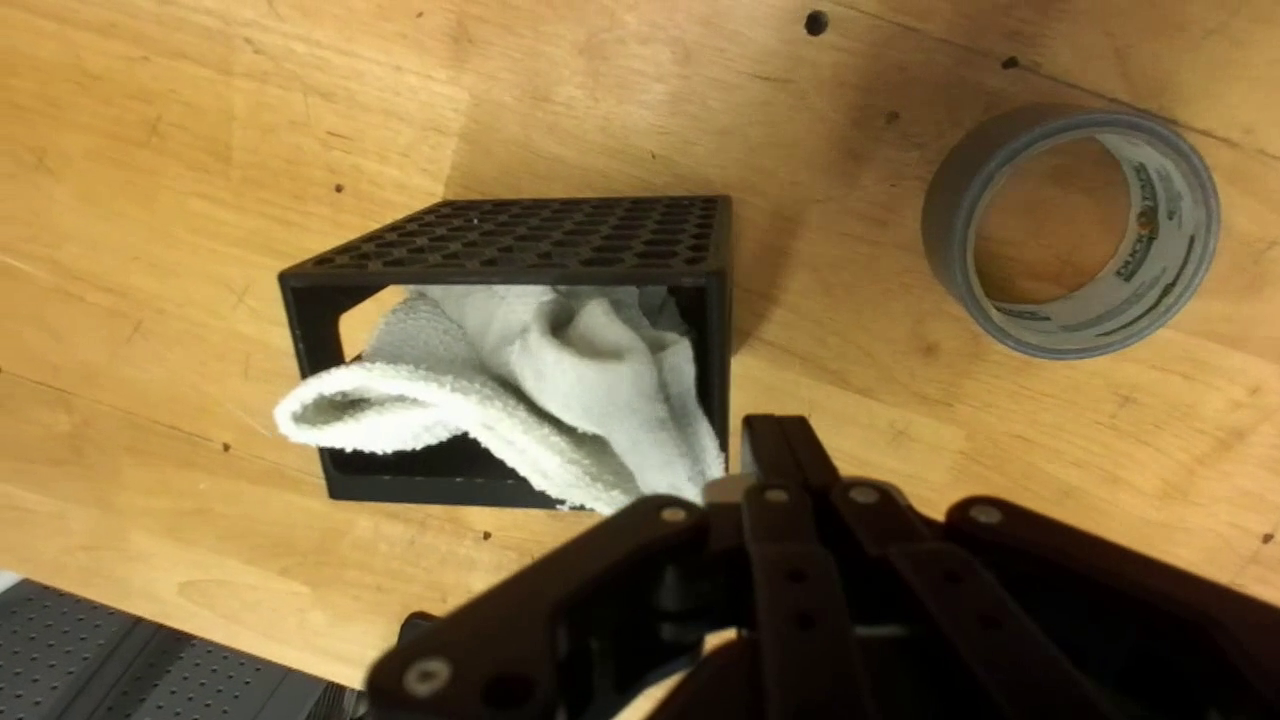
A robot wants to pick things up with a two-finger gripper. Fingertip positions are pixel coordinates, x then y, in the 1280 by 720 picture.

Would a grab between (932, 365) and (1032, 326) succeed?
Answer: No

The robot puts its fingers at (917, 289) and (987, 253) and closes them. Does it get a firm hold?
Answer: Yes

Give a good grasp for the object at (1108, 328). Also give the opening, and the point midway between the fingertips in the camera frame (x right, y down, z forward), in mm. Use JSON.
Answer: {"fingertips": [[1090, 173], [1150, 93]], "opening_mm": 32, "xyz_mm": [181, -87, 278]}

